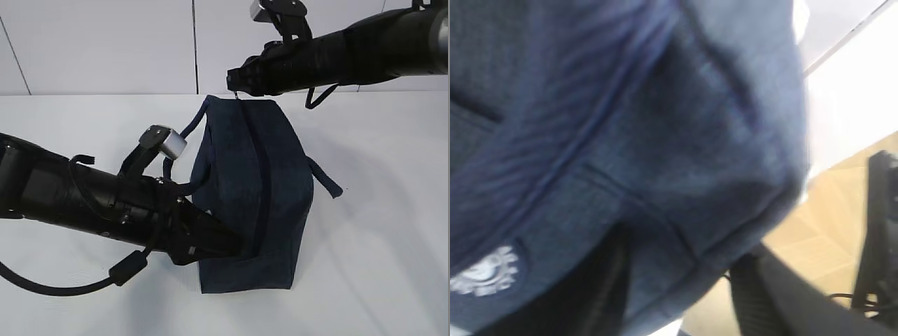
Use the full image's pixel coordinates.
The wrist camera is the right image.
* **measured depth of the black stand at (880, 210):** 38 cm.
* **estimated depth of pixel (844, 24):** 87 cm.
* **pixel (812, 221) camera distance:** 156 cm.
* **distance camera to pixel (588, 279):** 8 cm.
* **front-most of pixel (753, 294), pixel (822, 139):** Pixel (753, 294).
